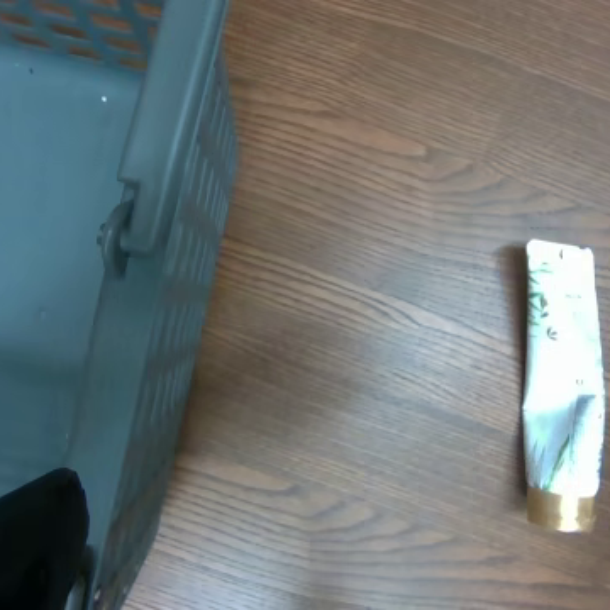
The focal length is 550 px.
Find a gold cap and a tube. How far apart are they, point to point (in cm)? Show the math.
Gold cap: at (561, 514), depth ≈ 39.0 cm
Tube: at (565, 378), depth ≈ 40.1 cm
Gap in the image plane ≈ 9.6 cm
Depth gap = 40.1 - 39.0 = 1.1 cm
Distance = √(gap in the image plane² + depth gap²) = √(9.6² + 1.1²) = 9.7 cm
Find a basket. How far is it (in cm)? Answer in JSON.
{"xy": [31, 136], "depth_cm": 40.5}
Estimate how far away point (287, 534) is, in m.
0.424
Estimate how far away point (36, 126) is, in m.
0.405
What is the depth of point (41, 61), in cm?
40.2
